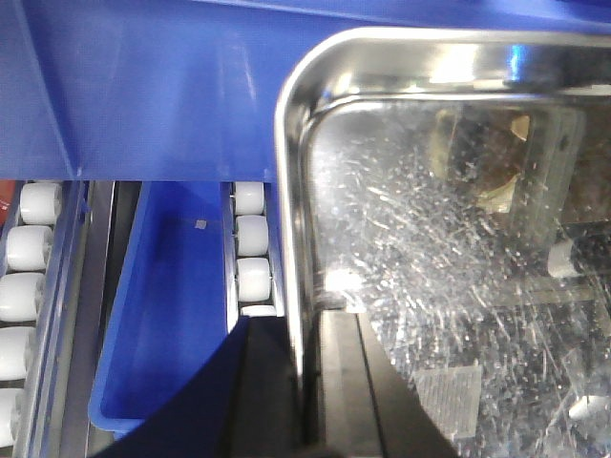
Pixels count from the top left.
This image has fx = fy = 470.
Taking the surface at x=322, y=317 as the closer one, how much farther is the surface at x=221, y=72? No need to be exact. It's 0.16 m deeper.
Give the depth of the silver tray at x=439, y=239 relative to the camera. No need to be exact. The silver tray at x=439, y=239 sits about 0.17 m away.
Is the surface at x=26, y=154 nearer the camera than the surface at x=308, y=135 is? no
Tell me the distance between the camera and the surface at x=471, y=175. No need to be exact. 0.17 m from the camera.
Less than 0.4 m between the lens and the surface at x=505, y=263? yes
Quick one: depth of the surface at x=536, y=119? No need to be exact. The camera is 0.18 m from the surface at x=536, y=119.
